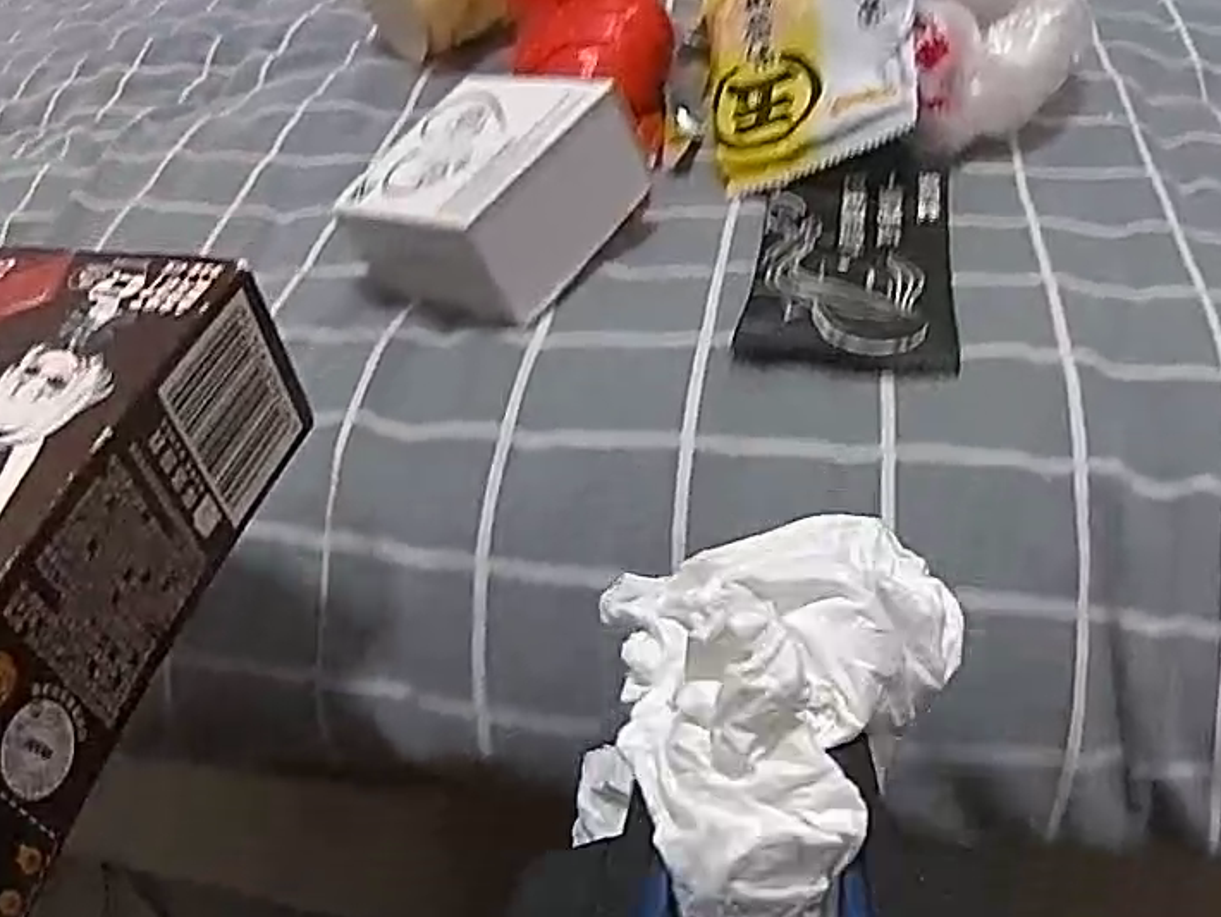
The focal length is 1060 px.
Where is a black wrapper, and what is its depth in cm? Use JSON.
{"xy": [855, 270], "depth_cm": 29.9}
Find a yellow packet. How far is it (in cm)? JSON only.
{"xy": [809, 55], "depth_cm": 34.6}
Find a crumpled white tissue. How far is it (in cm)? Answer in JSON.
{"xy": [766, 718], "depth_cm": 11.0}
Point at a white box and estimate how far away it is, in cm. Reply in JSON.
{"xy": [499, 193], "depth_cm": 27.5}
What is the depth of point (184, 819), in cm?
37.8
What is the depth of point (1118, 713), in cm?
24.7
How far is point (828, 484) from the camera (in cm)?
25.6
